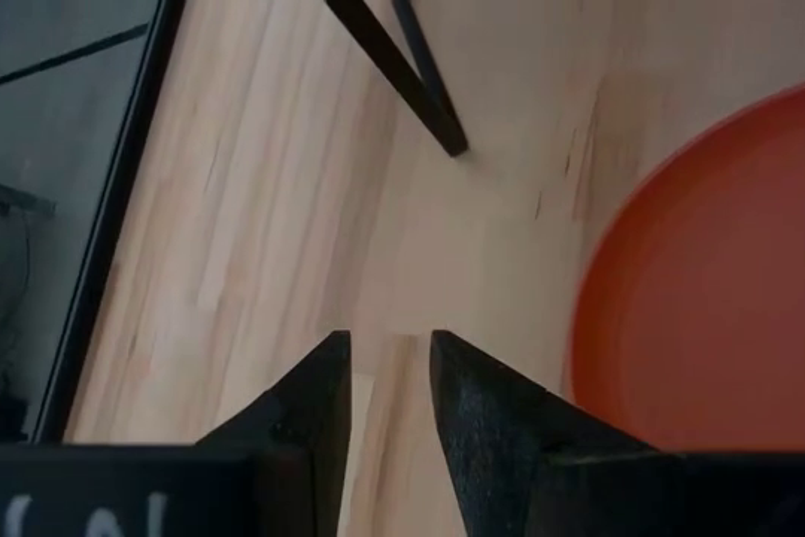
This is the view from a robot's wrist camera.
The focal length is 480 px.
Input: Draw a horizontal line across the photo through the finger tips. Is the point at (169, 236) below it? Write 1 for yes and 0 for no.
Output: 0
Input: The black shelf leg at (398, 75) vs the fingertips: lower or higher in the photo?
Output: higher
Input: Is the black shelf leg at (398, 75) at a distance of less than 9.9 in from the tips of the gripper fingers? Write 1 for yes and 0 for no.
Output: 1
